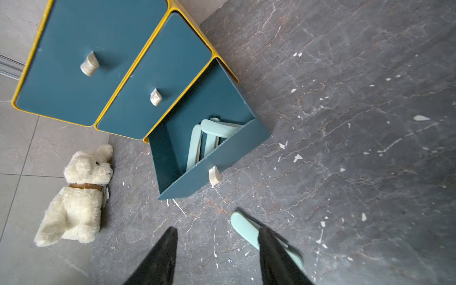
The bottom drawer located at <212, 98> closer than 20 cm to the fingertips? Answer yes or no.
No.
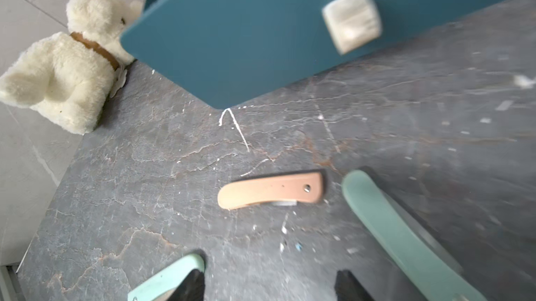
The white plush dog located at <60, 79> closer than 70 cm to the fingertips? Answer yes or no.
Yes.
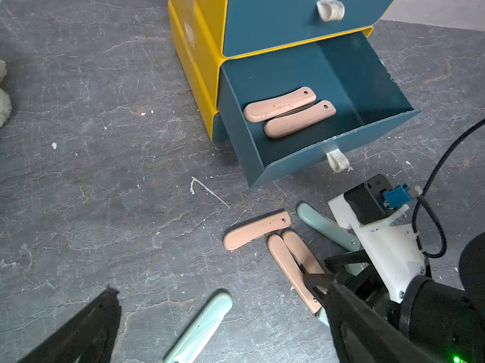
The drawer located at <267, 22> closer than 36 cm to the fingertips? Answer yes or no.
Yes.
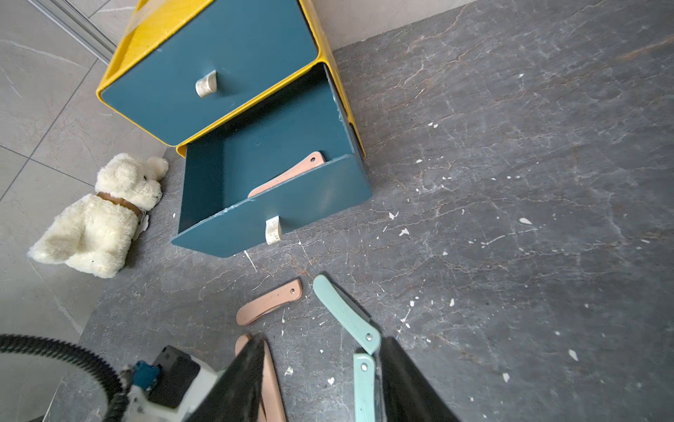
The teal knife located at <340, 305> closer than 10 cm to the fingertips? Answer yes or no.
No.
